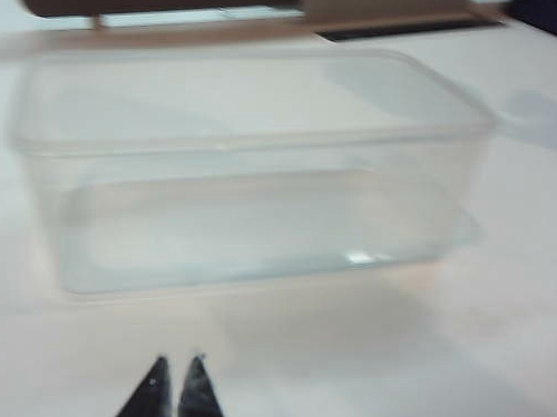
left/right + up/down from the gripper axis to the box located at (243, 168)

You'd move 1.8 cm to the right and 12.7 cm down.

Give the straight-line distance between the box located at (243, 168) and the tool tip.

About 34.4 cm from the box located at (243, 168).

